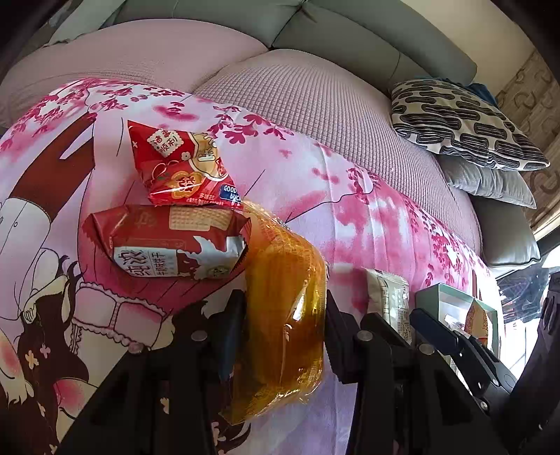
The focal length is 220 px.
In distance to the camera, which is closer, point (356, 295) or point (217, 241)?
point (217, 241)

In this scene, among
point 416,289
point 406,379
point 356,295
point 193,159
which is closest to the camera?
point 406,379

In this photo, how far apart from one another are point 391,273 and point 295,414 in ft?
0.487

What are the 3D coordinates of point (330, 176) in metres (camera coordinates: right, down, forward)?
(0.051, -0.065, 0.205)

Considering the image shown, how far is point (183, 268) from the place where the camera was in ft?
0.331

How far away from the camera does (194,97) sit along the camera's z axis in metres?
0.195

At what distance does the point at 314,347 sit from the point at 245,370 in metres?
0.035

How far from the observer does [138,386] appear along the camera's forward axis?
4.7 centimetres

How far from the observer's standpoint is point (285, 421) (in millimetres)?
99

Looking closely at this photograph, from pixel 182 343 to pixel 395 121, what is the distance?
462 mm

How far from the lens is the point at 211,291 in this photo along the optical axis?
0.122 m

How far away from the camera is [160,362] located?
0.064m

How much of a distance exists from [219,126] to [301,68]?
0.327 meters

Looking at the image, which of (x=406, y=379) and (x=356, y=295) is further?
(x=356, y=295)

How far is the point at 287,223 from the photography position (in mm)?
162

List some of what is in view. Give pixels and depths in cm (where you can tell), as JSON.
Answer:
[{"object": "dark-red biscuit packet", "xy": [164, 245], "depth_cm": 8.4}, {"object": "bright red packet", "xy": [182, 165], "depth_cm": 10.1}, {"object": "orange see-through snack packet", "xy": [284, 301]}]

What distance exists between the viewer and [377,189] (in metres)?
0.230

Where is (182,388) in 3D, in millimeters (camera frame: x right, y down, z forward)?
(-30, 45, 50)
